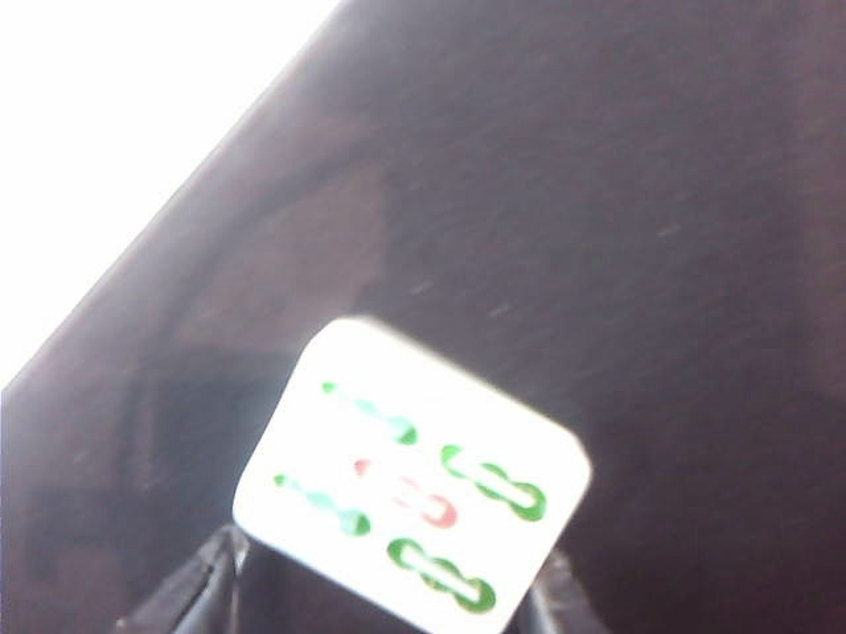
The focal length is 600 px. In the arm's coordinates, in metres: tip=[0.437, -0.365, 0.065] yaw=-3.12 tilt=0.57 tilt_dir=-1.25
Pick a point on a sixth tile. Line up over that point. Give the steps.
Sixth tile: at (411, 473)
Where the gripper would land: (375, 558)
Gap right in the image ≈ 0.007 m
Gap up in the image ≈ 0.016 m
Image right, in the arm's axes = (cos(yaw), sin(yaw)) = (cos(-3.12), sin(-3.12)) = (-1.000, -0.022)
Image up, in the arm's axes = (-sin(yaw), cos(yaw)) = (0.022, -1.000)
Move = gap right × image right + gap up × image up = 0.007 × (-1.000, -0.022) + 0.016 × (0.022, -1.000) = (-0.007, -0.016) m
Goal = tip + move = (0.437, -0.365) + (-0.007, -0.016) = (0.430, -0.381) m
Length of the move = √((-0.007)² + (-0.016)²) = 0.017 m
Lined up to begin with (within 0.02 m)? 0.017 < 0.02, so yes
